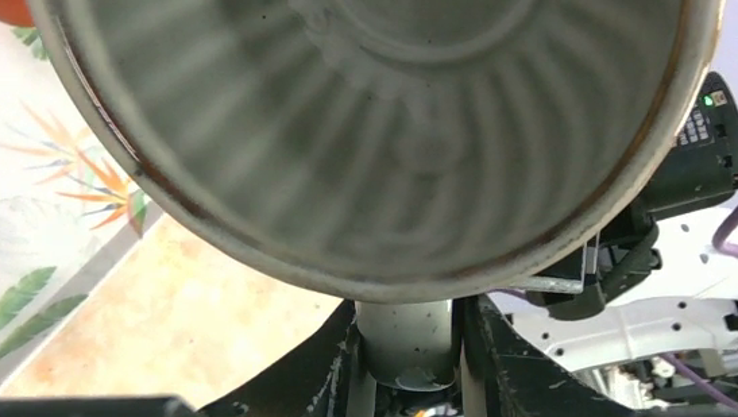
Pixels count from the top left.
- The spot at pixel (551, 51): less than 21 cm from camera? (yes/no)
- Yes
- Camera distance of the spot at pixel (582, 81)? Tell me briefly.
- Roughly 10.0 cm.
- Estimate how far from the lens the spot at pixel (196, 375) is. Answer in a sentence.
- I'd say 41.8 cm.
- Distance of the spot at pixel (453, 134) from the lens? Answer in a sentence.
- That's 11.6 cm.
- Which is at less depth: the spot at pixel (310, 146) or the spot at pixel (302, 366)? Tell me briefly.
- The spot at pixel (302, 366), by the look of it.
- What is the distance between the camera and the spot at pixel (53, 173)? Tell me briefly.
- 37.1 cm from the camera.
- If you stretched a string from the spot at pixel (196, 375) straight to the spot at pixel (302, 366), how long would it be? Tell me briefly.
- Approximately 35.7 cm.
